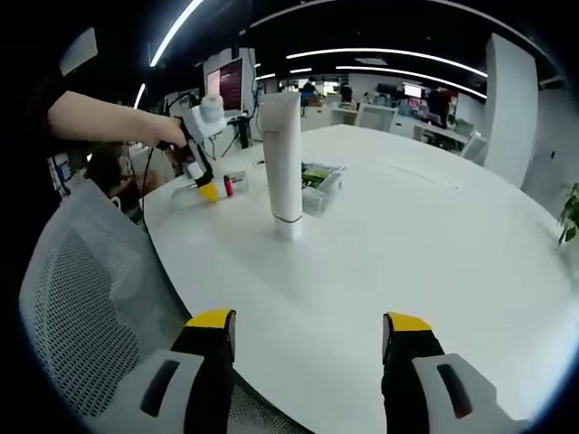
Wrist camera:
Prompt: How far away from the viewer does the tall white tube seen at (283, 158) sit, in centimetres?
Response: Somewhere near 19.8 centimetres.

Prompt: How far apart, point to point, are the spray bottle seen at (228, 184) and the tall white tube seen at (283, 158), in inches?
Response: Roughly 8.3 inches.

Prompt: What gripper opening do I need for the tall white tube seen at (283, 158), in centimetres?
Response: Best guess: 4.2 centimetres.

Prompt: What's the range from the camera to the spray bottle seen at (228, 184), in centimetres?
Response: I'd estimate 36.5 centimetres.

